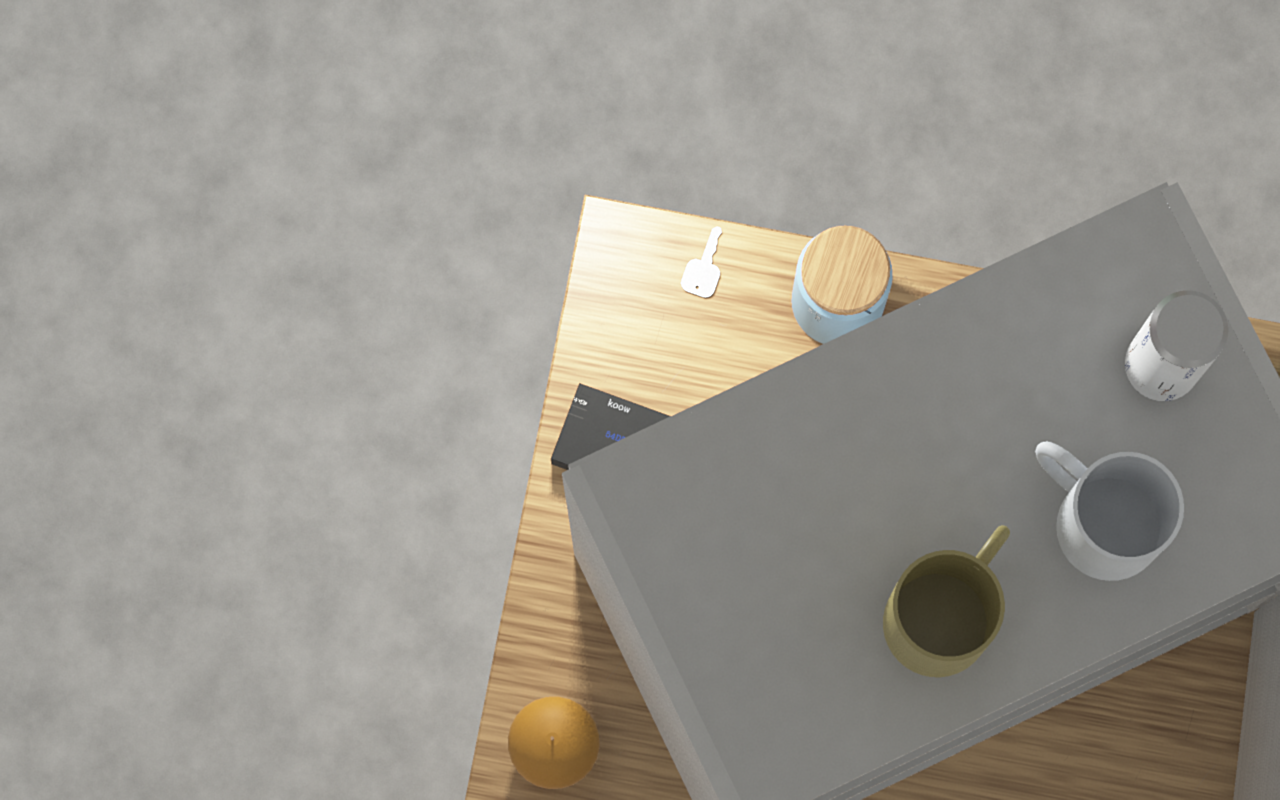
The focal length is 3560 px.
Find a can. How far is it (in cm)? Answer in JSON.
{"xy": [1176, 345], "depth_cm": 238.6}
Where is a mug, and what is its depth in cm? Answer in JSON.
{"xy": [1114, 511], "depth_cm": 249.8}
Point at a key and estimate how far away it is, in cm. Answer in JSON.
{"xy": [703, 270], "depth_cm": 295.5}
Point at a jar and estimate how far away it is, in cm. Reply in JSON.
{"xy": [840, 282], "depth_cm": 282.4}
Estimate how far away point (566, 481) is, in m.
2.51
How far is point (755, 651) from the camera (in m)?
2.48
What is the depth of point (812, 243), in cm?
282.9
